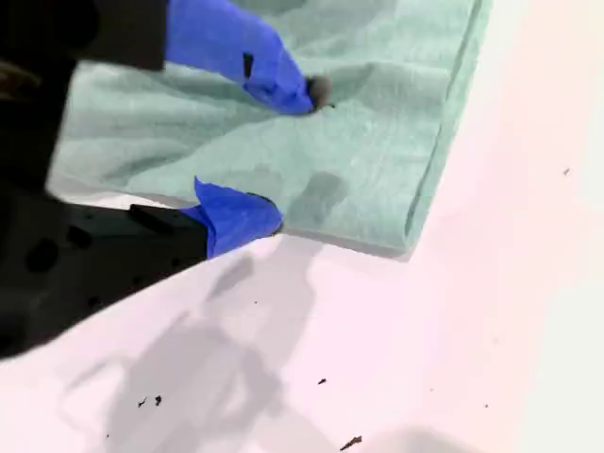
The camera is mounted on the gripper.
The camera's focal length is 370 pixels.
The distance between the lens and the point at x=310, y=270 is 12 centimeters.
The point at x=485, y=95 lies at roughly 12 centimeters from the camera.
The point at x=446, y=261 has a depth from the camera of 11 centimeters.
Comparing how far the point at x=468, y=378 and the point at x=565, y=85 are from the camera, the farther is the point at x=565, y=85.
